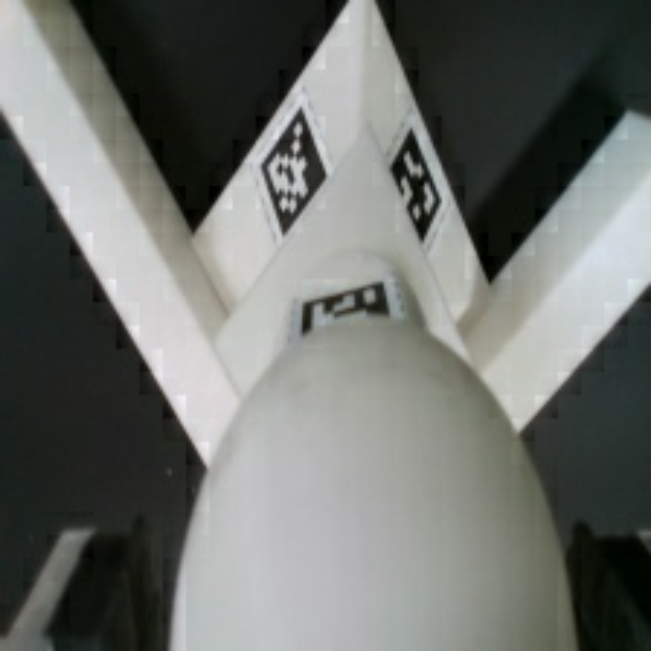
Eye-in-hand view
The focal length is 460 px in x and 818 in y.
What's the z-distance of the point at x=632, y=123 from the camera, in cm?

17.4cm

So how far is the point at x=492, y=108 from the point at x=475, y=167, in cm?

1.4cm

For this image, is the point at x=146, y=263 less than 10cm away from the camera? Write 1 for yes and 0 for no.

0

